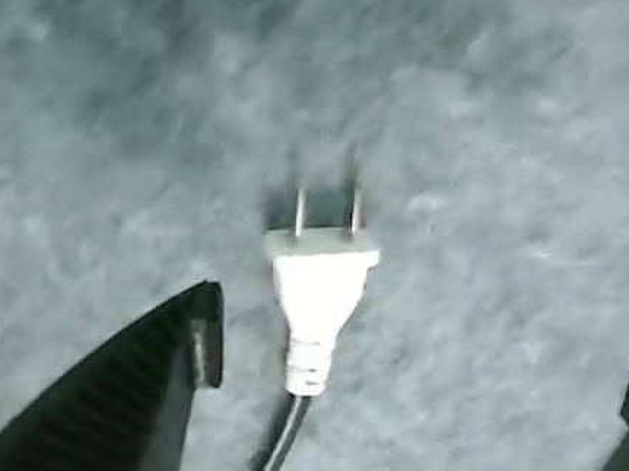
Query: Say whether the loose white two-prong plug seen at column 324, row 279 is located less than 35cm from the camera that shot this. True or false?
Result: True
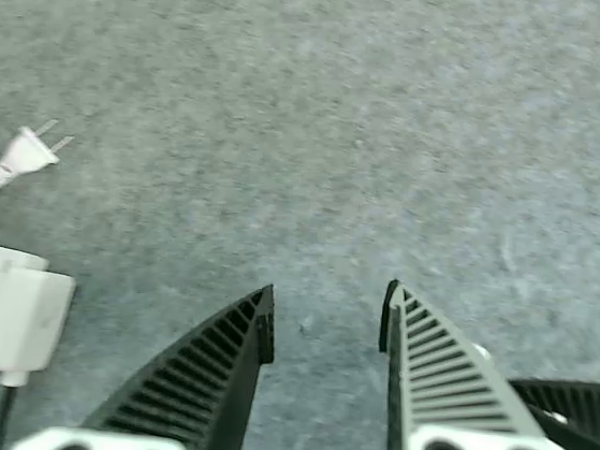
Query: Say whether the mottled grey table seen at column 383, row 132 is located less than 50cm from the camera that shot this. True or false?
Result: True
